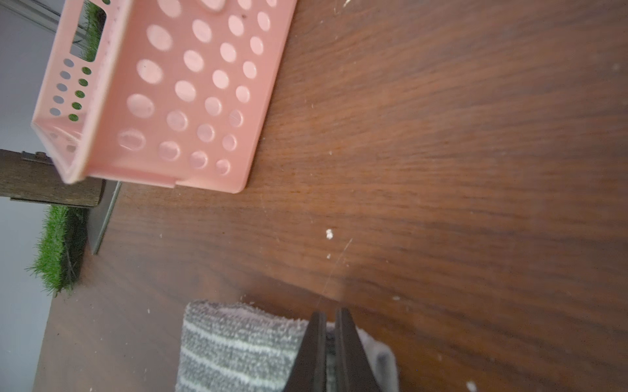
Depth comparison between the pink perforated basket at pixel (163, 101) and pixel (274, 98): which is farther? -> Pixel (274, 98)
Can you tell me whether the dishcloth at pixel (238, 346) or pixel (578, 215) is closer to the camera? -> Pixel (578, 215)
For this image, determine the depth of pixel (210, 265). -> 17.5 centimeters
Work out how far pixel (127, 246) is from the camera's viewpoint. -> 27.7 centimeters
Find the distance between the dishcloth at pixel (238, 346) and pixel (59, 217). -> 46.7 centimeters
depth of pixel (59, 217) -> 36.5 centimeters
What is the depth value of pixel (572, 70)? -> 7.6 centimeters
